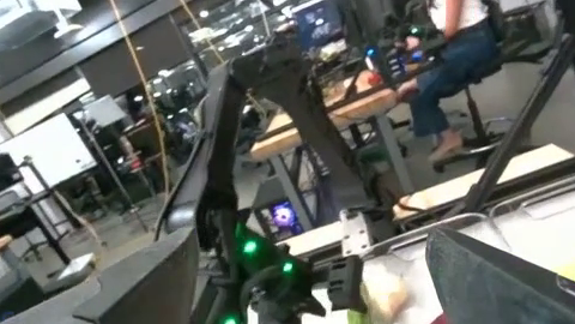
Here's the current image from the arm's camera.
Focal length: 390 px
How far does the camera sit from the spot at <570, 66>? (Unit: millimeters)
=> 581 millimeters.
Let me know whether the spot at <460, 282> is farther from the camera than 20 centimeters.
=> No.
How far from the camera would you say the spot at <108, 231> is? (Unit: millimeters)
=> I'd say 4765 millimeters.
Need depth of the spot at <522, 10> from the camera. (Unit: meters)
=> Maybe 3.825 meters.
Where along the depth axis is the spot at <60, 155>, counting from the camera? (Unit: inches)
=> It's 174.8 inches away.
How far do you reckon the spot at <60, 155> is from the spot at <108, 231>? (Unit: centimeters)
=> The distance is about 107.5 centimeters.
